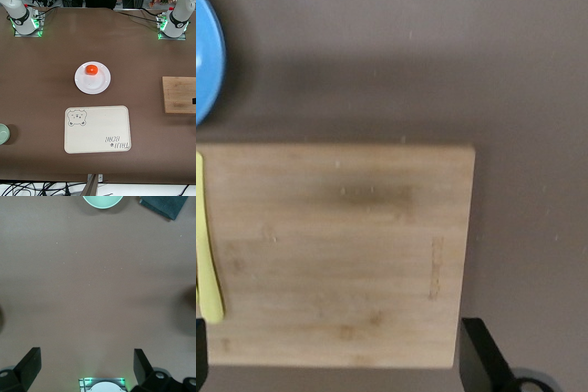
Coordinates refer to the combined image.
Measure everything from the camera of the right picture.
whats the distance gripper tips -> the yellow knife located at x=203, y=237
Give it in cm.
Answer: 26.1 centimetres
